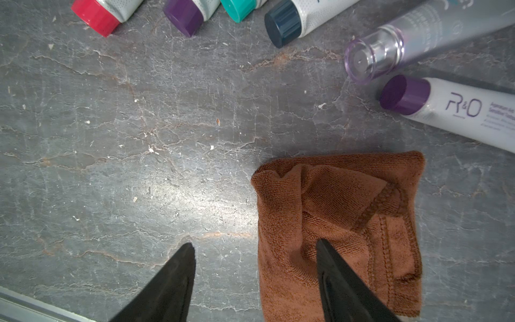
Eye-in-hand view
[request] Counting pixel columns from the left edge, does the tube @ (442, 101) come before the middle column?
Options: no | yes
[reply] no
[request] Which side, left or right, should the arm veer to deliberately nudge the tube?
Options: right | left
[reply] right
